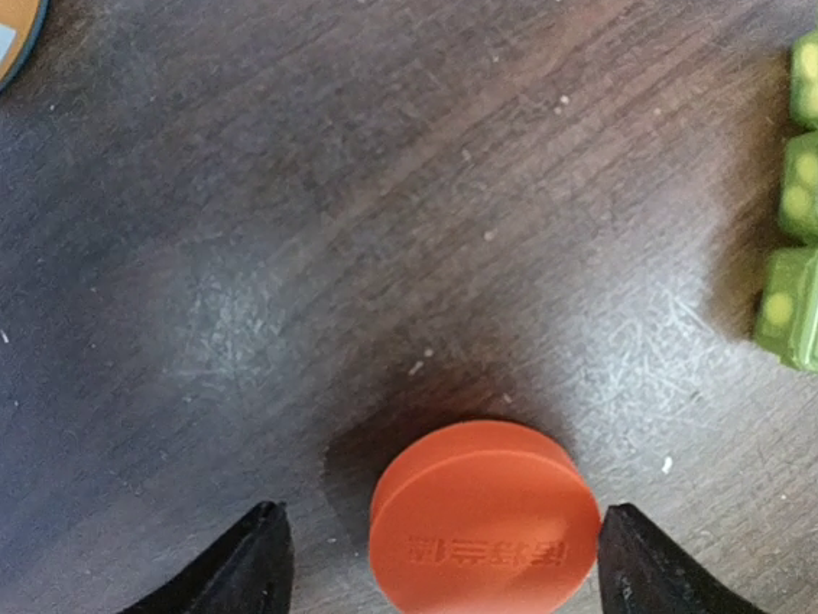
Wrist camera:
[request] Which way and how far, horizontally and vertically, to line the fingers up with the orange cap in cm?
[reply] right by 0.8cm / up by 0.7cm
